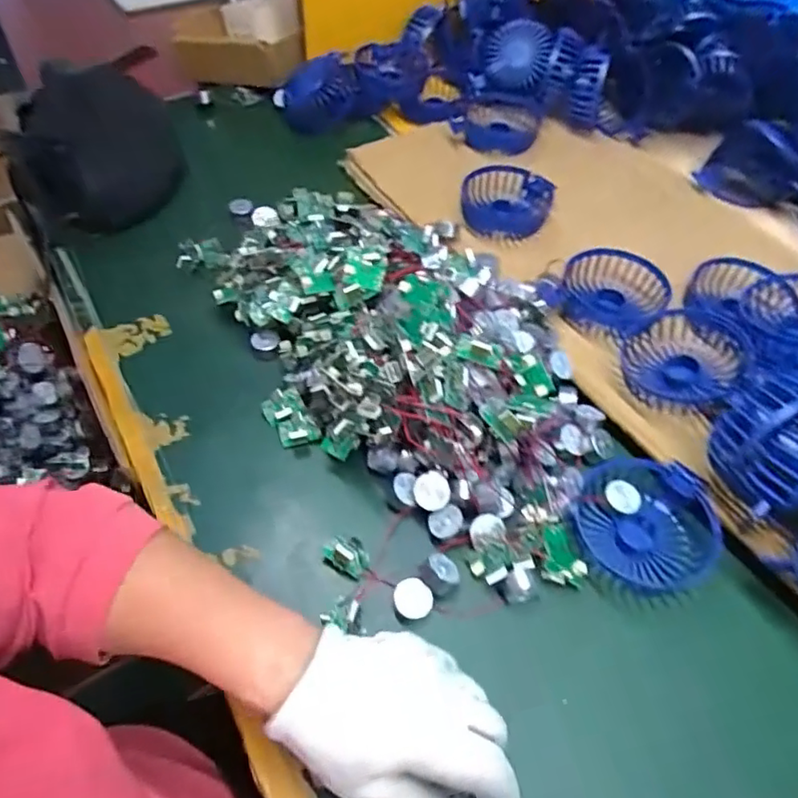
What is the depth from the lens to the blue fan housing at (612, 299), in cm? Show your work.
Edges: (537, 292), (671, 292)
Real size across the view ≈ 11.7 cm
Apparent size = 671 - 537 = 134 px
Focal length ≈ 590 px
Depth = focal length × real size / apparent size = 590 × 11.7 / 134 = 51.5 cm
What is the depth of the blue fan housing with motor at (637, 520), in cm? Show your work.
Edges: (572, 529), (721, 529)
Real size across the view ≈ 9.8 cm
Apparent size = 721 - 572 = 149 px
Depth = focal length × real size / apparent size = 590 × 9.8 / 149 = 38.8 cm
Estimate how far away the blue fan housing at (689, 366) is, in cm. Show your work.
Edges: (620, 360), (744, 360)
Real size across the view ≈ 9.6 cm
Apparent size = 744 - 620 = 124 px
Depth = focal length × real size / apparent size = 590 × 9.6 / 124 = 45.7 cm
